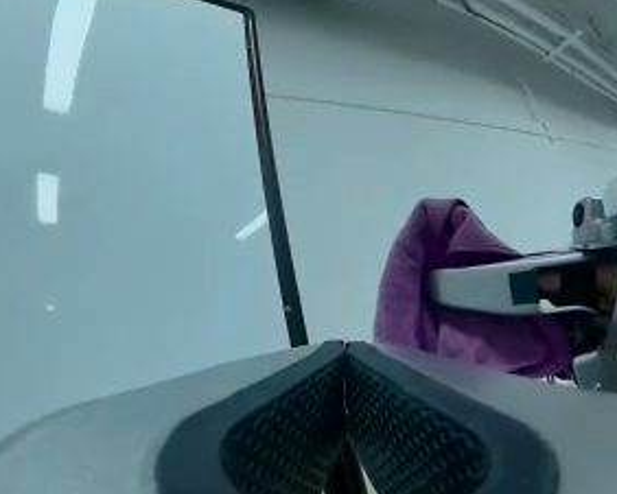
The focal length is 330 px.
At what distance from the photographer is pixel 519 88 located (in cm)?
217.3

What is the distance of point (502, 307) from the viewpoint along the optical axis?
18.2cm

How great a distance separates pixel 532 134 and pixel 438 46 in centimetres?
94.6

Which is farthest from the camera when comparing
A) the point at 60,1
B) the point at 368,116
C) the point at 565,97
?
the point at 565,97

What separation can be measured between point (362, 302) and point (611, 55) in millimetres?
4608

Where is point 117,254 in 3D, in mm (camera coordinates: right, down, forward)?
(-173, 11, 285)

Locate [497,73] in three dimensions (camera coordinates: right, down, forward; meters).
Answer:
(1.488, -1.329, 2.114)

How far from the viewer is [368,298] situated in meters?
1.172

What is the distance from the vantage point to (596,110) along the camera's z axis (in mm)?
2909

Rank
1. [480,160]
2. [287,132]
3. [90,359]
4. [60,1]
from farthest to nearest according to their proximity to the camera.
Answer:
[480,160] → [287,132] → [60,1] → [90,359]

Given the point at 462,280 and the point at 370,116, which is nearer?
the point at 462,280

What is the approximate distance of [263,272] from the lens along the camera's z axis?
344mm

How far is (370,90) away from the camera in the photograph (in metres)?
1.505

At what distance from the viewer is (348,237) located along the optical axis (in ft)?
3.989

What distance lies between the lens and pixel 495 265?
0.186 meters

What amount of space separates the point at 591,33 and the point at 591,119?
1.107 meters

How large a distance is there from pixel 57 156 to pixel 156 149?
99mm

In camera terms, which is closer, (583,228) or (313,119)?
(583,228)

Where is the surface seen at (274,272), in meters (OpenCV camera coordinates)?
(-0.035, 0.026, 0.348)

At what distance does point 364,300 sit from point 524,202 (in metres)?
1.244

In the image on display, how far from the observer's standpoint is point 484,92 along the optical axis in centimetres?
191.9

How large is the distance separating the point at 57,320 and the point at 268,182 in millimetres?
249

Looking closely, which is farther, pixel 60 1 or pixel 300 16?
pixel 300 16
